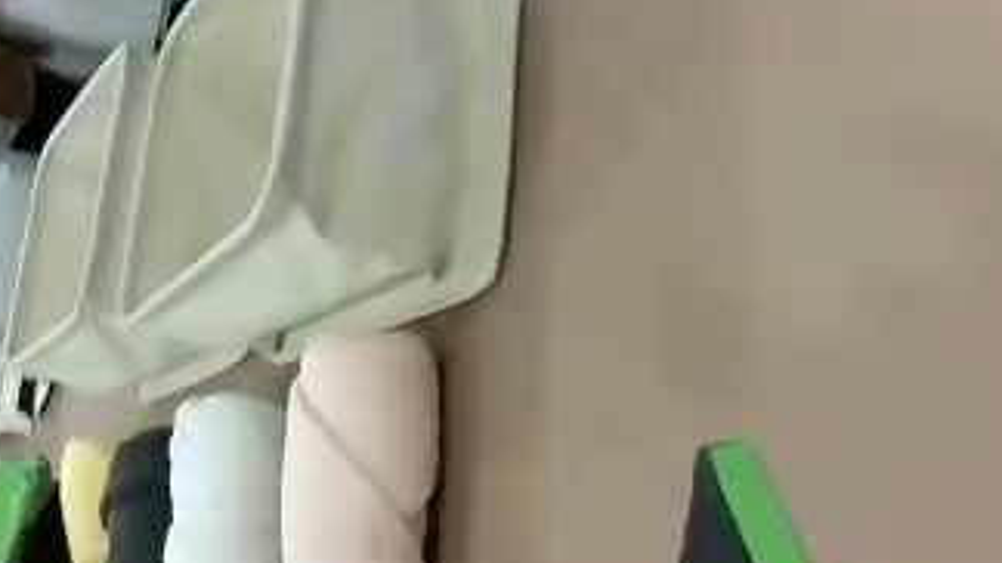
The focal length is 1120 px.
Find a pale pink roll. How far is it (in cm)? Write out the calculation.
Position in the image: (357, 481)
Opposite edges: (283, 547), (423, 551)
Size in pixels = sqrt((423 - 283)**2 + (551 - 547)**2) = 140 px
Physical size ~ 7.0 cm
Depth = focal length * physical size / size in pixels = 1120 * 7.0 / 140 = 56.0 cm
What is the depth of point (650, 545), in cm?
42.0
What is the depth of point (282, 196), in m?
0.51
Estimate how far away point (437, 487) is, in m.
0.56
